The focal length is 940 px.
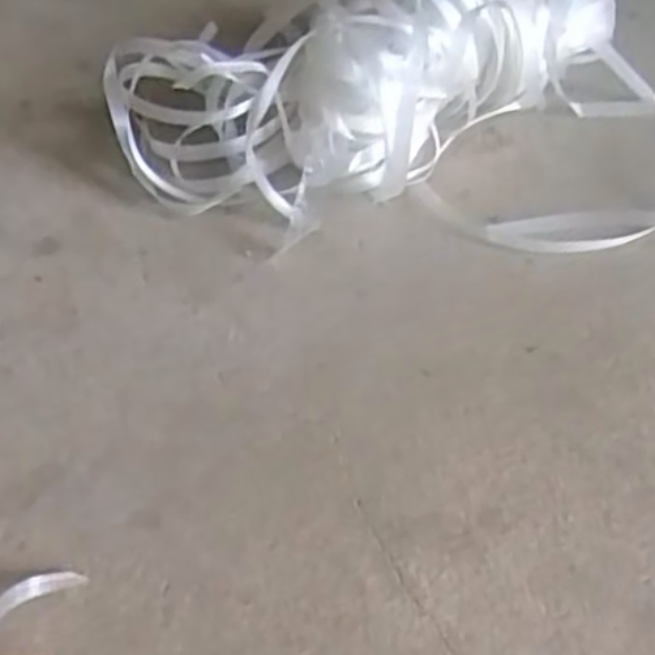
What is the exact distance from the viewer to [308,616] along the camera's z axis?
1.413 feet

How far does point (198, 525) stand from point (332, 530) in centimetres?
6.8

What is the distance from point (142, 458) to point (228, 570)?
0.09m

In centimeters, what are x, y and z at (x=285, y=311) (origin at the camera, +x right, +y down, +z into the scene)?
(-2.6, -1.0, 57.5)

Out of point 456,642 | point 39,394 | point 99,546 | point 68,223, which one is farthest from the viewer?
point 68,223

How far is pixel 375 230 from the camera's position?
0.62m

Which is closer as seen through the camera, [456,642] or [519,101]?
[456,642]

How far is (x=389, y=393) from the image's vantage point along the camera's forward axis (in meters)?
0.52

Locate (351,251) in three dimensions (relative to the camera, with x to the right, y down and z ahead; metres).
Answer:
(0.016, -0.050, 0.614)

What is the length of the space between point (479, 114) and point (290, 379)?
0.26 m

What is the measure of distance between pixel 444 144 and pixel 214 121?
16.5cm

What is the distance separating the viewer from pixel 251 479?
0.49 meters

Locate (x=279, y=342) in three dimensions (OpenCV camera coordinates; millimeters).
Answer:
(-28, 9, 558)

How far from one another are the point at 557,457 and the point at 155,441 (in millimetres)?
215

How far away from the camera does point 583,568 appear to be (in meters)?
0.44

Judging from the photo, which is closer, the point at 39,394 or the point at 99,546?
the point at 99,546

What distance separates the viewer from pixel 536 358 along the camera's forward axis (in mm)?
534

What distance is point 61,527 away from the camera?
479mm

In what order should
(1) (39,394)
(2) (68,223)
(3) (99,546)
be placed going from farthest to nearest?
(2) (68,223) > (1) (39,394) > (3) (99,546)

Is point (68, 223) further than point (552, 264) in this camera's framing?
Yes

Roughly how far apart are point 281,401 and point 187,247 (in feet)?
0.49

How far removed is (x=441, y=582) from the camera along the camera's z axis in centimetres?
43.7

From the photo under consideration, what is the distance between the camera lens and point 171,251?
620mm
